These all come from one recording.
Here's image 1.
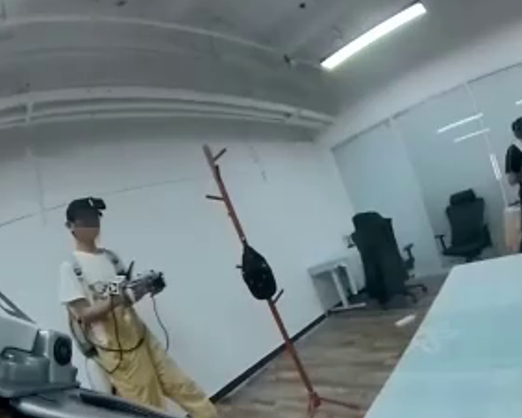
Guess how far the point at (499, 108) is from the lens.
approx. 2.82m
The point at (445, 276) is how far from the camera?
approx. 3.13m
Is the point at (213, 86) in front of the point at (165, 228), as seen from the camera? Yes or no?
no
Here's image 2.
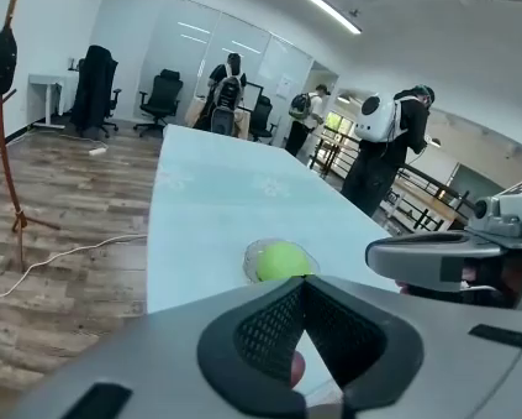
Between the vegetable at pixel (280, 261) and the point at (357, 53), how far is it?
approx. 5.46m
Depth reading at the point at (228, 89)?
approx. 2.18m
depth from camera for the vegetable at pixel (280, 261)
approx. 0.34m
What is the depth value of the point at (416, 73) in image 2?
approx. 2.22m
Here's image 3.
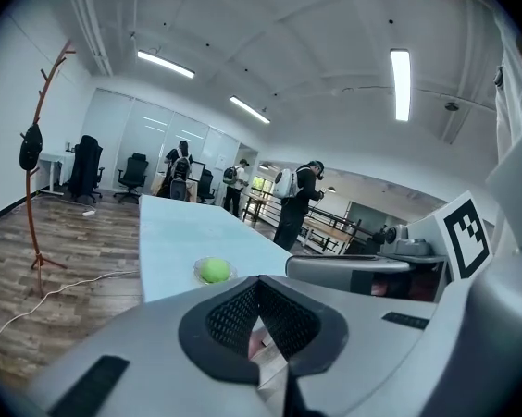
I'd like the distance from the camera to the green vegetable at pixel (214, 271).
approx. 0.42m
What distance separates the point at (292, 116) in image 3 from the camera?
approx. 4.18m
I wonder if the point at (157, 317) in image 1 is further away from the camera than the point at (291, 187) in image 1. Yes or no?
no
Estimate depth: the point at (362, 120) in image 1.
approx. 4.10m
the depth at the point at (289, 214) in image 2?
approx. 0.58m
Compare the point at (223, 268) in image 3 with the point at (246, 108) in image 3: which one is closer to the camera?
the point at (223, 268) in image 3
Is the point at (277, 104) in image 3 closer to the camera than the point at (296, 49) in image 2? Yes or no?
no
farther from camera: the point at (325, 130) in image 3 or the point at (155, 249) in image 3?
the point at (325, 130) in image 3
